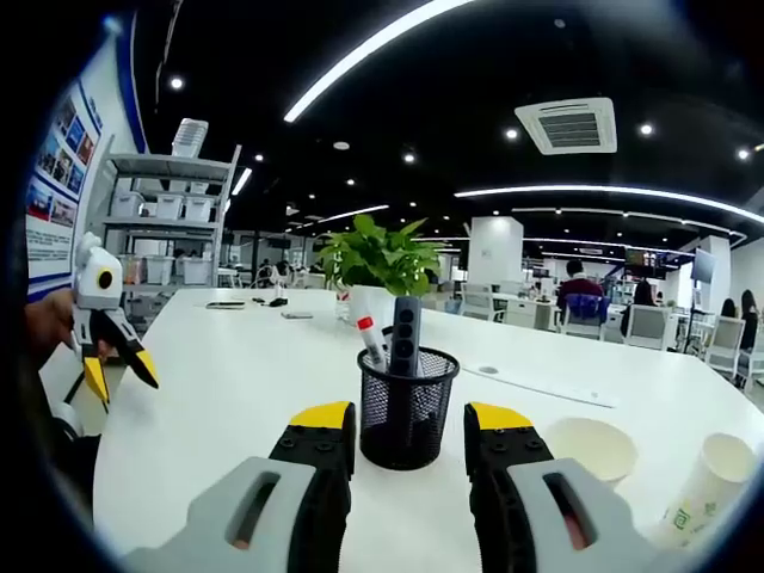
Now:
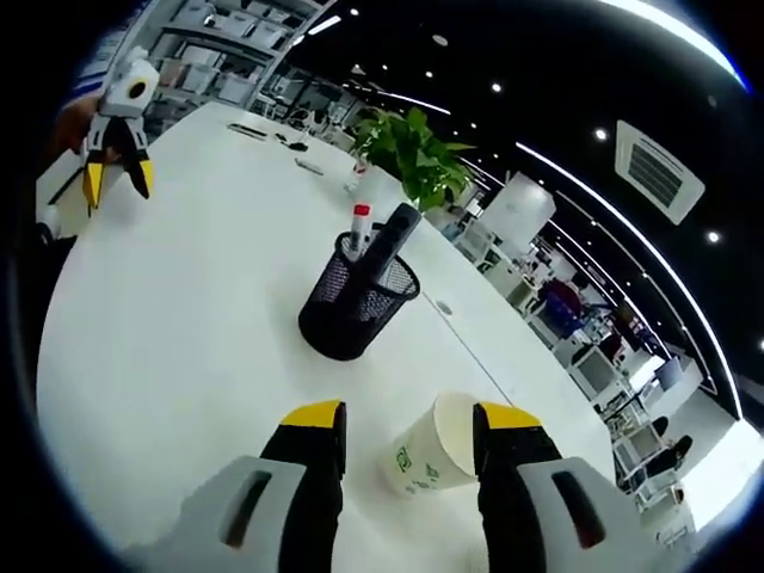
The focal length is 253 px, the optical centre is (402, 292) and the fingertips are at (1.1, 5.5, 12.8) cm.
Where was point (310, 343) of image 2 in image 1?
[383, 465]
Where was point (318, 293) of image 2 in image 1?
[367, 417]
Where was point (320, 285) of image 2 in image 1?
[366, 410]
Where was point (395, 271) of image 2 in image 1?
[427, 361]
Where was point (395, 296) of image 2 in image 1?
[440, 380]
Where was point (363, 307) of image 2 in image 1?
[417, 407]
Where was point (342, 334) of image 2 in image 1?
[410, 443]
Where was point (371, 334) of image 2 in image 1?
[438, 428]
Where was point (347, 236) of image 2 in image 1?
[366, 354]
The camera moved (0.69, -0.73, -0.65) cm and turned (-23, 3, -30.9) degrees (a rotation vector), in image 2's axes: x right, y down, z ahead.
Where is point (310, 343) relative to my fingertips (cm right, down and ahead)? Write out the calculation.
In image 1: (383, 465)
Lens distortion: too large to triangulate
Depth by eye: about 23.2 cm
Right of the camera: about -9.0 cm
Down from the camera: about 5.0 cm
From the fingertips = (right, down, depth) - fingertips = (-9.0, 5.0, 23.2) - (1.1, 5.5, 12.8) = (-10.1, -0.5, 10.4) cm
Between the fingers? no
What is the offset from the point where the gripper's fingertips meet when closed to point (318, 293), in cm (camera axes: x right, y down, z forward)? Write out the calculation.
In image 1: (367, 417)
Lens distortion: too large to triangulate
Depth by eye: about 22.6 cm
Right of the camera: about -7.9 cm
Down from the camera: about 0.1 cm
From the fingertips = (right, down, depth) - fingertips = (-7.9, 0.1, 22.6) - (1.1, 5.5, 12.8) = (-9.0, -5.4, 9.8) cm
Between the fingers? no
